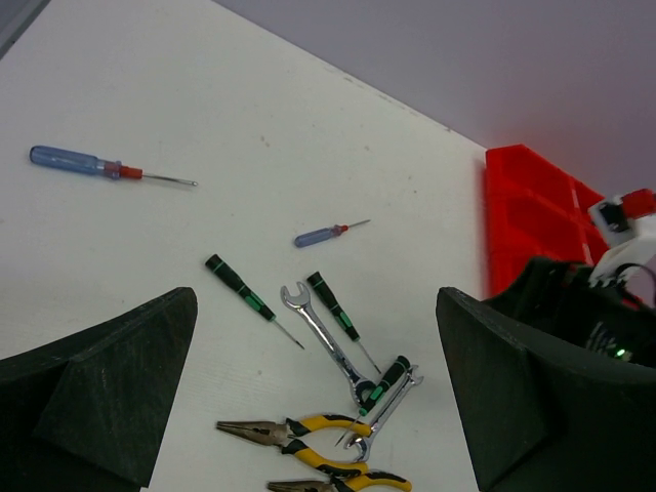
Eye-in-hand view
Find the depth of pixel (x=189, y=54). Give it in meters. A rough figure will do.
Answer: About 0.56 meters
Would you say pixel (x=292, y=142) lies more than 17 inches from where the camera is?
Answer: Yes
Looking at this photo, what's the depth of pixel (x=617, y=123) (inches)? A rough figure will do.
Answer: About 30 inches
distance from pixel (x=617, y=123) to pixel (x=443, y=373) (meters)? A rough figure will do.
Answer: About 0.61 meters
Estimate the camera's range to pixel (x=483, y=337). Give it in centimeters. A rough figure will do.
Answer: About 10 centimeters
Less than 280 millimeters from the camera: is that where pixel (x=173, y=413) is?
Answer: No
